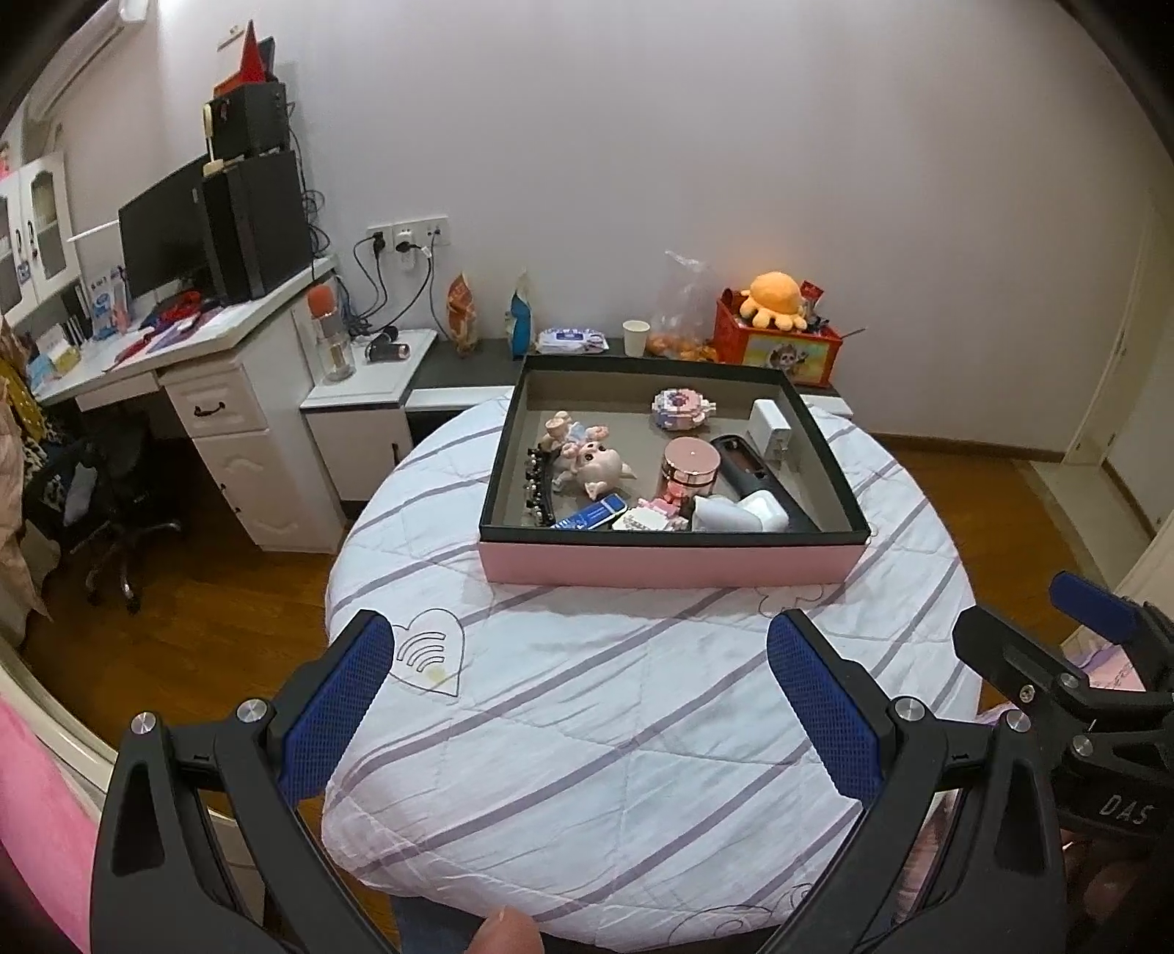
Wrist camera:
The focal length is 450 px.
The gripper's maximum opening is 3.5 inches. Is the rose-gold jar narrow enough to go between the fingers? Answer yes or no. Yes
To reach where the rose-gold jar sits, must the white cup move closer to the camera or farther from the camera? closer
